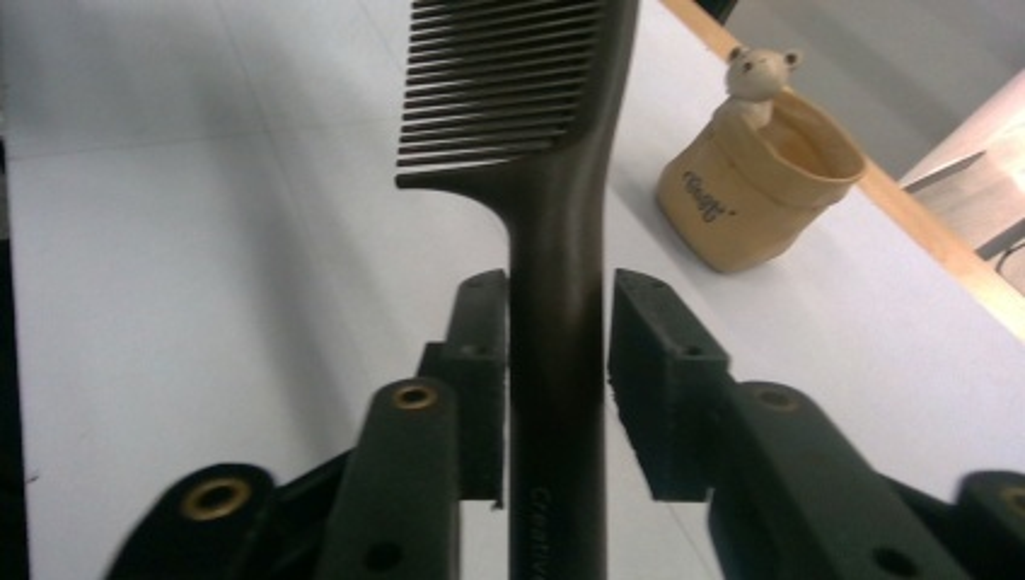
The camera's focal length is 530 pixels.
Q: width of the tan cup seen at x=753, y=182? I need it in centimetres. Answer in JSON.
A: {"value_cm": 7}
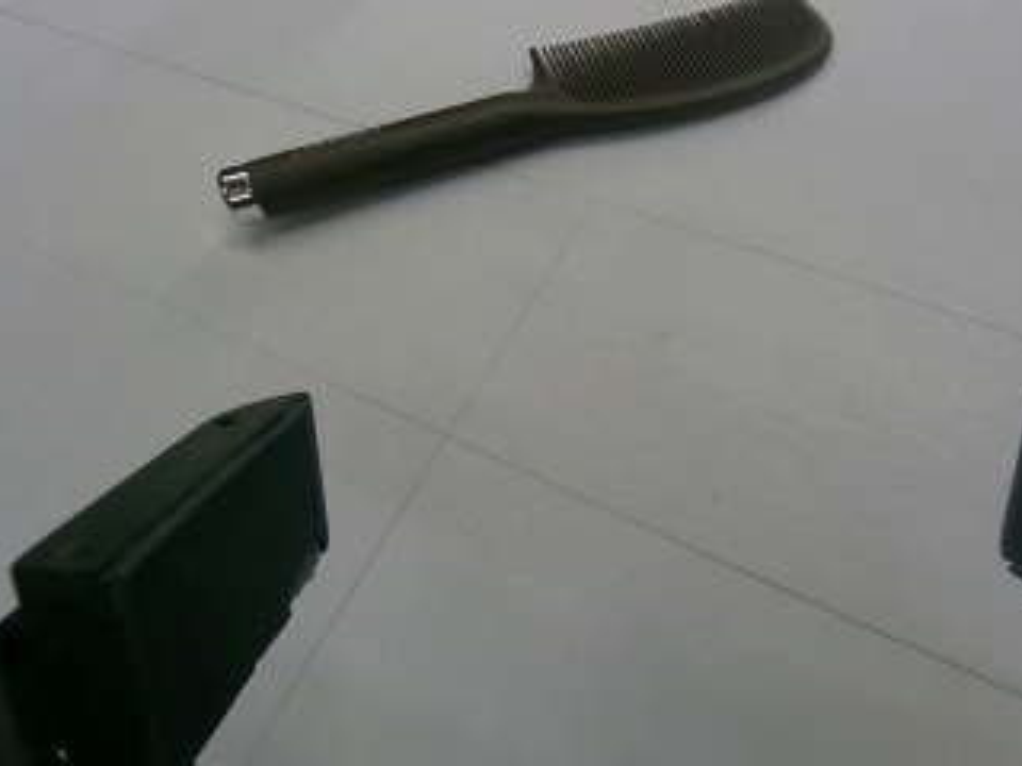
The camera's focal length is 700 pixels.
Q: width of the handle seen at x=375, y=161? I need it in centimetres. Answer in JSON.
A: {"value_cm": 2}
